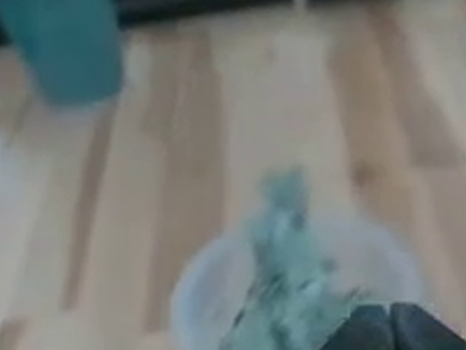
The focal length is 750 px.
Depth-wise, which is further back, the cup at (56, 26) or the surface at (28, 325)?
the cup at (56, 26)
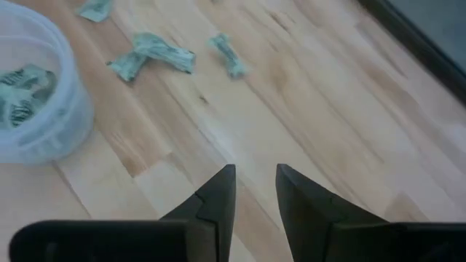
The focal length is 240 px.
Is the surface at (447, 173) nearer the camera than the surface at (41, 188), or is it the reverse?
the surface at (41, 188)
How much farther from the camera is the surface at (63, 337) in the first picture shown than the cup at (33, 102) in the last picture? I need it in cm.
25.2 centimeters
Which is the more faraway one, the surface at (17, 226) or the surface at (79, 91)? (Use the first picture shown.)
the surface at (79, 91)
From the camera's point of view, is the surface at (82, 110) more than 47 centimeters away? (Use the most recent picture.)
no
